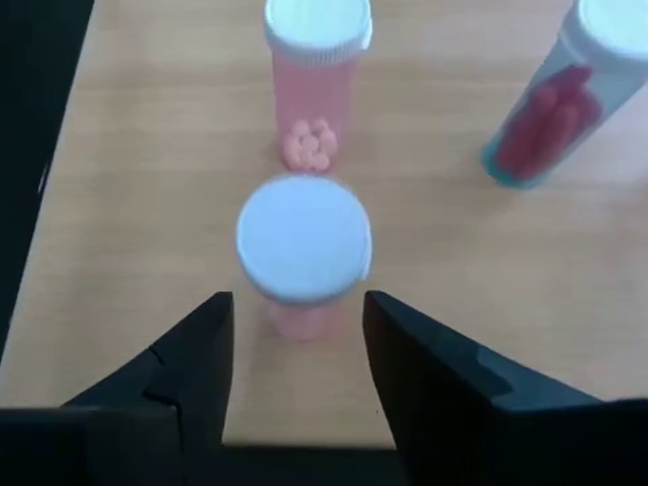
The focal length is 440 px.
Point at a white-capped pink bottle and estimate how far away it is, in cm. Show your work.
Pixel: (303, 270)
Edge pixels: (250, 280), (368, 223)
Size in the image = sqrt((368 - 250)^2 + (280 - 223)^2) = 131 px
Real size: about 2.5 cm
Depth = focal length * real size / size in the image = 440 * 2.5 / 131 = 8.4 cm
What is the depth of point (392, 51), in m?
0.180
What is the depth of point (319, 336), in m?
0.137
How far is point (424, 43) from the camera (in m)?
0.180
